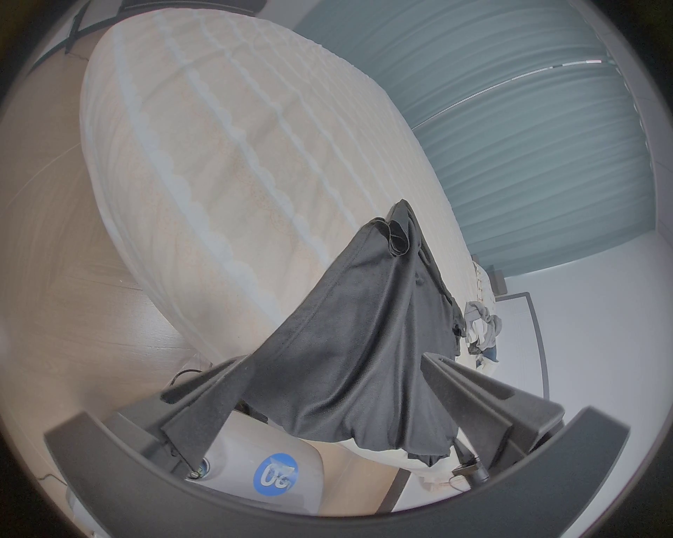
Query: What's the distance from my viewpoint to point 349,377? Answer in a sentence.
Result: Along the camera's viewing axis, point 349,377 is 16.6 centimetres out.
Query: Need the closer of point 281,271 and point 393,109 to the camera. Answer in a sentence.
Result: Looking at point 281,271 and point 393,109, the camera sits closer to point 281,271.
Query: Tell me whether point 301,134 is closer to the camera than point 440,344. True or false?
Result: True
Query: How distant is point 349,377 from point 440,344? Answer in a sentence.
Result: The vector from point 440,344 to point 349,377 has a length of 29.2 centimetres.
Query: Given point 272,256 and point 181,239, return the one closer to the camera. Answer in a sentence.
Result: Point 272,256 and point 181,239 differ in depth, and the closer of them is point 181,239.
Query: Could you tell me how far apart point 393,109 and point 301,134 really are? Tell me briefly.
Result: Straight-line distance, point 393,109 to point 301,134: 100.6 centimetres.
